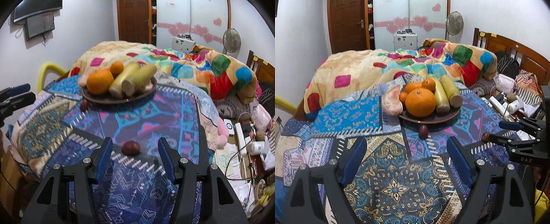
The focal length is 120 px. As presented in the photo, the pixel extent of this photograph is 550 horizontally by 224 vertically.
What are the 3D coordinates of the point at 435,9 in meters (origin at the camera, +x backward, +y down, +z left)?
(-1.520, -1.852, -0.456)

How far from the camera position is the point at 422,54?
3.342 feet

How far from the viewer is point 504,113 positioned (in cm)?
52.3

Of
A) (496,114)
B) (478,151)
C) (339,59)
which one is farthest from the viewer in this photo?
(339,59)

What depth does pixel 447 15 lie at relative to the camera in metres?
1.612

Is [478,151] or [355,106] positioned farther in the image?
[355,106]

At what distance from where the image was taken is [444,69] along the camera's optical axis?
2.068 ft

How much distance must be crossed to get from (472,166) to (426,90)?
0.202 m

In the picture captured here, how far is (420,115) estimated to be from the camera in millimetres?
245

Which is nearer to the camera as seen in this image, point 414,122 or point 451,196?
point 451,196

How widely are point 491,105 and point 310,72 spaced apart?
2249 millimetres

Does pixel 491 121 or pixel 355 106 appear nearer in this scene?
pixel 491 121

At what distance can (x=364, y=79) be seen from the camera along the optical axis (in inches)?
20.24

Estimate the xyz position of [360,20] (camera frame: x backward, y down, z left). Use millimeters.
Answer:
(-1708, -1881, 1046)

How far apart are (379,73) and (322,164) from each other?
49.4cm

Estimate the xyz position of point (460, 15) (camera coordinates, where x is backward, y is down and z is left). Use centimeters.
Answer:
(-125.9, -149.0, -78.2)

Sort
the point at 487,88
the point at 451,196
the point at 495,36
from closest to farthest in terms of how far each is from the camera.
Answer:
the point at 451,196 < the point at 487,88 < the point at 495,36

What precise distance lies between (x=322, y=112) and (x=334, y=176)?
33.4cm

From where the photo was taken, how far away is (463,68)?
0.660 m

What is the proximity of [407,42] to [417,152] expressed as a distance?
171.4 cm

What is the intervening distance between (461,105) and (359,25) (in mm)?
2600

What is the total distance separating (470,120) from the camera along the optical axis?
27.0 cm

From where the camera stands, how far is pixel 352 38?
1905mm
